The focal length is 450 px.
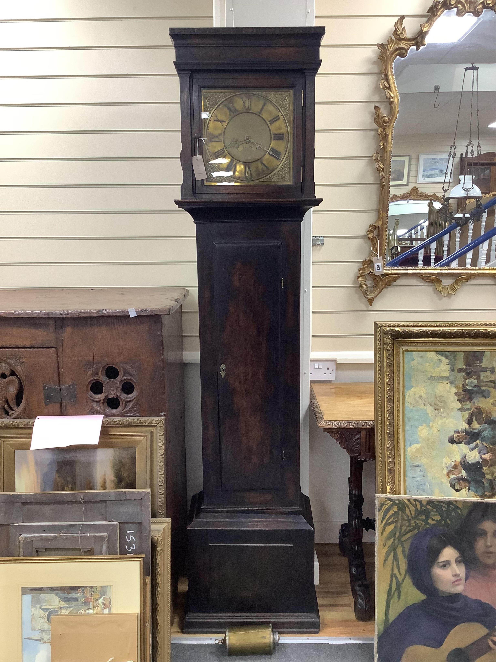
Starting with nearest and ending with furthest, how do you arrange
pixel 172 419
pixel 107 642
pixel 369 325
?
pixel 107 642 → pixel 172 419 → pixel 369 325

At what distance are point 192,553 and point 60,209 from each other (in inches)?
65.1

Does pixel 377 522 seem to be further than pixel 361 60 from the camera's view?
No

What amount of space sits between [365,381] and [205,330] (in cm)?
102

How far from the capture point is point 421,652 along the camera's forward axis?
1.50m

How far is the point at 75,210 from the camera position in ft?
7.10

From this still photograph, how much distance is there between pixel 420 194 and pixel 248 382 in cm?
124

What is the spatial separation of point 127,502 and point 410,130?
198 centimetres

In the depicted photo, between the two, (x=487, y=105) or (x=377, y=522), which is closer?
(x=377, y=522)

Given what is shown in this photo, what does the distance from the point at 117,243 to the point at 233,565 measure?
152cm

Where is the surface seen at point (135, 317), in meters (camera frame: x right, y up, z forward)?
(-0.39, 0.05, 1.55)

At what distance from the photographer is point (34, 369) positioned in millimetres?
1575

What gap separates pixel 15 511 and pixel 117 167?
151 centimetres

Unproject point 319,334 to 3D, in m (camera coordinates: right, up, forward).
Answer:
(0.36, -0.02, 2.28)

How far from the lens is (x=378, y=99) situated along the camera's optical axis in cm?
209

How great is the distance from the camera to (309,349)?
6.81 feet

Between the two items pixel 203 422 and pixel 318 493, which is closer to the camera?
pixel 203 422

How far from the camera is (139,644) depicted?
1449 mm

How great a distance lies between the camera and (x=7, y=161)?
7.00ft

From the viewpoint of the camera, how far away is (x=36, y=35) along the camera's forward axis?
6.71 feet

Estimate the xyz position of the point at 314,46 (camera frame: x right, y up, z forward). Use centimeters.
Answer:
(22, 92, 147)

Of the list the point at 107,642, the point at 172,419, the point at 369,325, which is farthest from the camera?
the point at 369,325

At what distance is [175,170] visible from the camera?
2.13 meters
